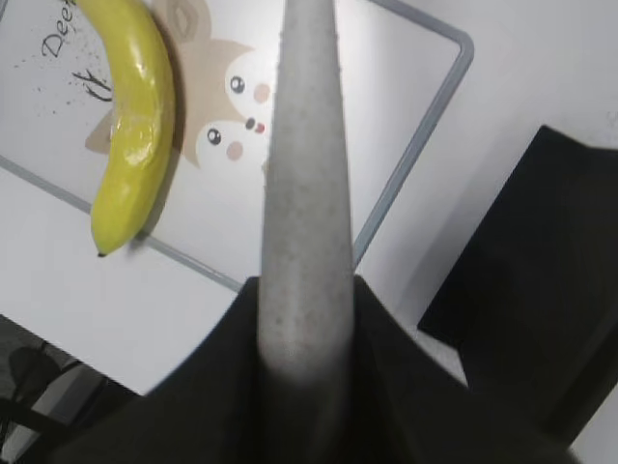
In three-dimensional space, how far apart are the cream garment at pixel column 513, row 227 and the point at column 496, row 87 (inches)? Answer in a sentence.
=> I'd need a view that shows the cream garment, and this one doesn't.
I'd like the distance from the camera to the board at pixel column 424, row 116. Use inches. Tell me briefly.
=> Somewhere near 11.7 inches.
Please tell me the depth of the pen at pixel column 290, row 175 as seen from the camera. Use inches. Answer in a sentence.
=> I can't answer that: there isn't a pen in the photo.
